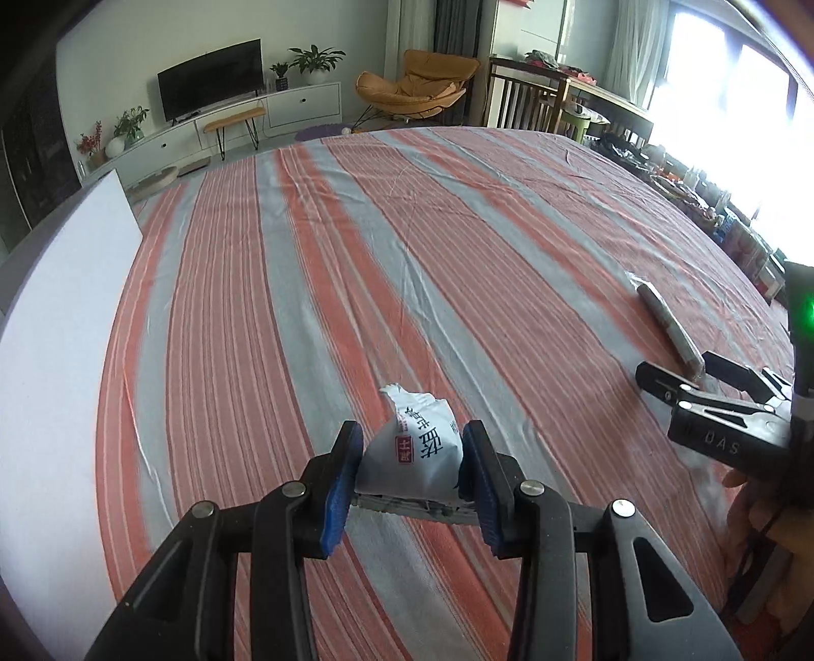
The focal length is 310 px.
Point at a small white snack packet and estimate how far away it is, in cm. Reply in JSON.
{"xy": [413, 457], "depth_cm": 9.1}
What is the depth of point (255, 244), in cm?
23.2
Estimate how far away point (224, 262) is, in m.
0.218
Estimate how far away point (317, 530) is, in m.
0.063
